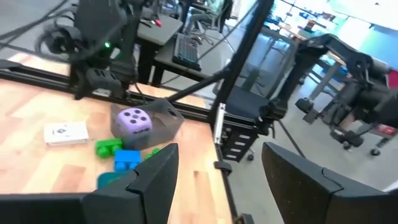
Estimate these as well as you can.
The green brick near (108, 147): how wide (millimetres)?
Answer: Best guess: 44 mm.
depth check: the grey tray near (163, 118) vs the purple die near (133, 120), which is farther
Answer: My answer is the grey tray.
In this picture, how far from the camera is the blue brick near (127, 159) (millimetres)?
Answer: It's 504 mm away.
